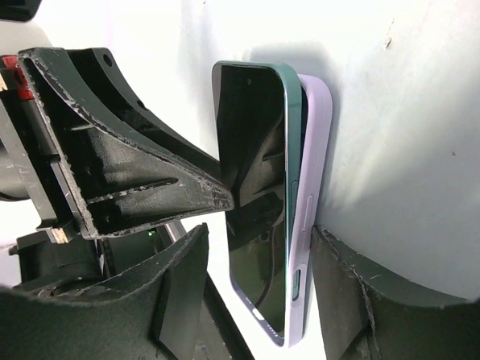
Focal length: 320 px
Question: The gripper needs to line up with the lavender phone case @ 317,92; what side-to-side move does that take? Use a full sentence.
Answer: I need to move sideways to line up with the lavender phone case @ 317,92, and the move is 2.3cm right.

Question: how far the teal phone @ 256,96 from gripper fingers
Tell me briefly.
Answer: Measured from the fingertips, the teal phone @ 256,96 is 6.2cm away.

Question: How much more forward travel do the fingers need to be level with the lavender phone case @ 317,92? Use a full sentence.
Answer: Moving straight along its axis, the tool tip reaches the level of the lavender phone case @ 317,92 after 2.8cm.

